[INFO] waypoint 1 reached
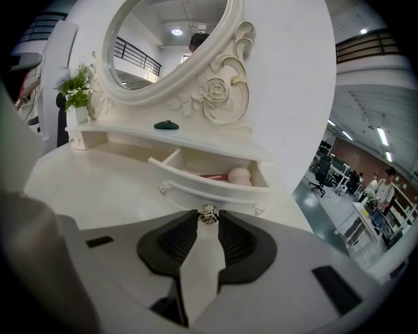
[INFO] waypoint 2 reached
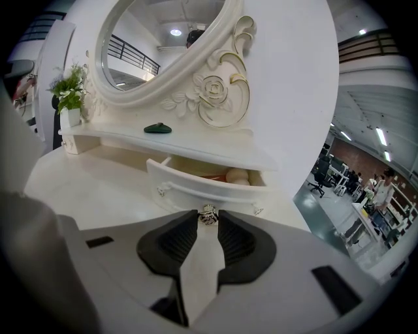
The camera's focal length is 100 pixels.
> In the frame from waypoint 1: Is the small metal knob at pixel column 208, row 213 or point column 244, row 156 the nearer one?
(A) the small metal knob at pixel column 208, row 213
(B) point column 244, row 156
A
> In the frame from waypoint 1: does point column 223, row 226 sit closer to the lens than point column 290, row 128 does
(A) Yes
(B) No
A
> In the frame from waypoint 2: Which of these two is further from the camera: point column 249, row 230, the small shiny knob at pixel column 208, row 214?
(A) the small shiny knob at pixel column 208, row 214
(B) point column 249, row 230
A
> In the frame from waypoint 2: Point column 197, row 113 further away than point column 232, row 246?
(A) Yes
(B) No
A
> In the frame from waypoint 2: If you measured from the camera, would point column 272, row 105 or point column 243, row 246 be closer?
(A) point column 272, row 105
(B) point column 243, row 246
B
